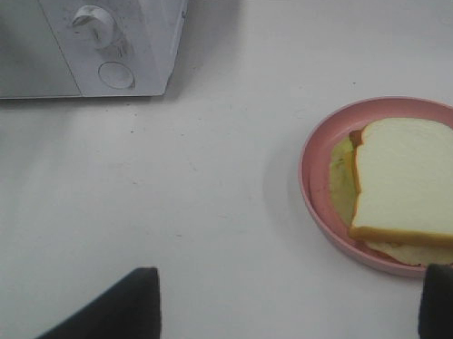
<question>State the lateral offset of the sandwich at (413,185) with respect to the gripper tips. Tell me briefly.</question>
<answer>Should be 0.109 m to the right.</answer>
<question>Do you know how far the fingertips are from the pink plate at (313,162)? Tell me briefly.</question>
<answer>roughly 0.332 m</answer>
<question>Estimate the distance between the camera and the sandwich at (413,185). Tell me briefly.</question>
<answer>Estimated at 0.384 m.</answer>
